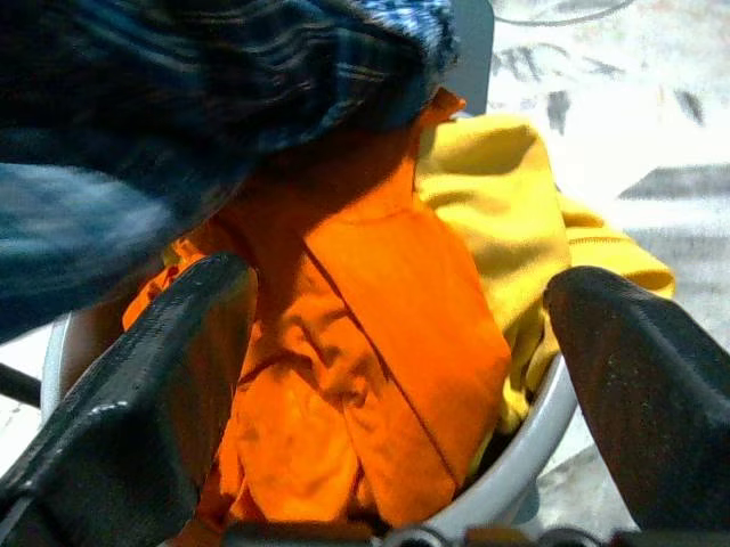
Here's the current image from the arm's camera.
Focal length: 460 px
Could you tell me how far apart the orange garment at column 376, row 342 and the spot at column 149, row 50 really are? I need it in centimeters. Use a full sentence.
The distance of the orange garment at column 376, row 342 from the spot at column 149, row 50 is about 14.5 cm.
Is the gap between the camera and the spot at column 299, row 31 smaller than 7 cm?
No
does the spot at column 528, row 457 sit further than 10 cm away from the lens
Yes
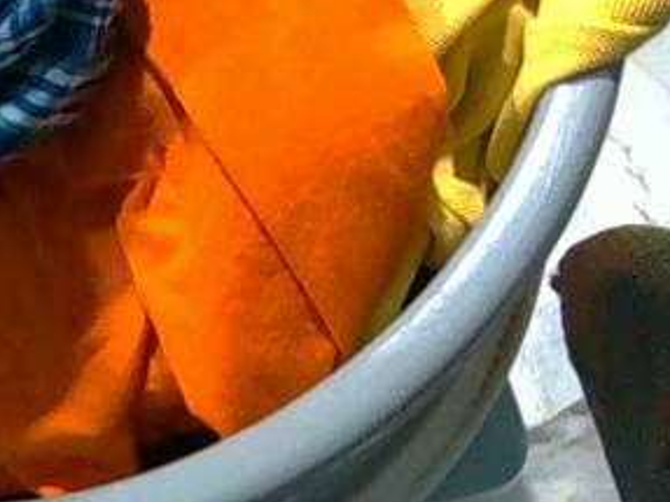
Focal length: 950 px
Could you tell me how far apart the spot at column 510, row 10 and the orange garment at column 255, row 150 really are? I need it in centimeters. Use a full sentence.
The distance of the spot at column 510, row 10 from the orange garment at column 255, row 150 is about 7.7 cm.
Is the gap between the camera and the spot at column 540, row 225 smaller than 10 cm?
No
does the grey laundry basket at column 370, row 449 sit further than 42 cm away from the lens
No
